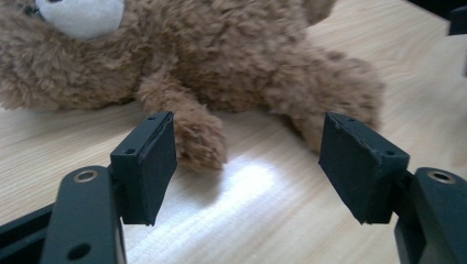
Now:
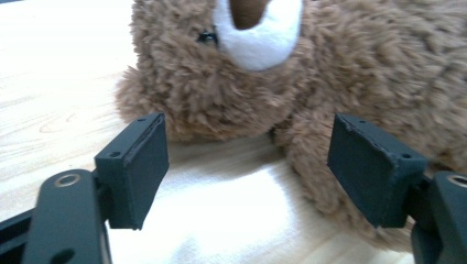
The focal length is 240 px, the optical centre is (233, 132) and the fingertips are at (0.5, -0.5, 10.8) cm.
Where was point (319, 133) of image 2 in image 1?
[157, 89]
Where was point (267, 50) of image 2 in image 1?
[83, 19]
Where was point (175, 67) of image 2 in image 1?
[9, 38]
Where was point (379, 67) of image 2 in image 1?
[184, 29]
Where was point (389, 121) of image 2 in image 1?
[202, 71]
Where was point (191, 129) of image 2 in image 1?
[47, 95]
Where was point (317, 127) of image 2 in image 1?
[157, 84]
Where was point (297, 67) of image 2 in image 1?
[128, 36]
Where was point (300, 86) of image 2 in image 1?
[133, 51]
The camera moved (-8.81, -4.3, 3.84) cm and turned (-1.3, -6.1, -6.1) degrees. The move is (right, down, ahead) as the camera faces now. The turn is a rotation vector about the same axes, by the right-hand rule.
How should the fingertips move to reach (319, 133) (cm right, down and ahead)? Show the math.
Match in image 1: (157, 89)
Lens distortion: small
Corrected for the turn = (157, 89) rotated by (1.3, 6.1, 6.1) degrees = (189, 78)
Shift in x = 189 - 319 = -130 px
Pixels from centre = 189 - 233 = -44 px
Depth = (focal length × move right - pixels from centre × move ahead) / shift = (240 × (-8.81) - (-44) × 3.84) / (-130) = (-2114.4 - (-168.96)) / (-130) = -1945.44 / (-130) = 15.0 cm
Right of the camera = (x - centre x) × depth / focal length = (319 - 233) × 15.0 / 240 = 5.4 cm
Down from the camera = (y - centre y) × depth / focal length = (133 - 132) × 15.0 / 240 = 0.1 cm
From the fingertips = (right, down, depth) - fingertips = (5.4, 0.1, 15.0) - (0.5, -0.5, 10.8) = (4.9, 0.6, 4.2) cm
Would closing now pinch that exact spot? no
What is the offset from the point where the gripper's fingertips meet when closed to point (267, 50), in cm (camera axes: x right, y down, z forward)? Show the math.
Match in image 1: (83, 19)
Lens distortion: small
Corrected for the turn = (83, 19) rotated by (1.3, 6.1, 6.1) degrees = (127, 5)
Shift in x = 127 - 267 = -140 px
Pixels from centre = 127 - 233 = -106 px
Depth = (focal length × move right - pixels from centre × move ahead) / shift = (240 × (-8.81) - (-106) × 3.84) / (-140) = (-2114.4 - (-407.04)) / (-140) = -1707.36 / (-140) = 12.2 cm
Right of the camera = (x - centre x) × depth / focal length = (267 - 233) × 12.2 / 240 = 1.7 cm
Down from the camera = (y - centre y) × depth / focal length = (50 - 132) × 12.2 / 240 = -4.2 cm
From the fingertips = (right, down, depth) - fingertips = (1.7, -4.2, 12.2) - (0.5, -0.5, 10.8) = (1.2, -3.7, 1.4) cm
Would closing now pinch that exact spot? no
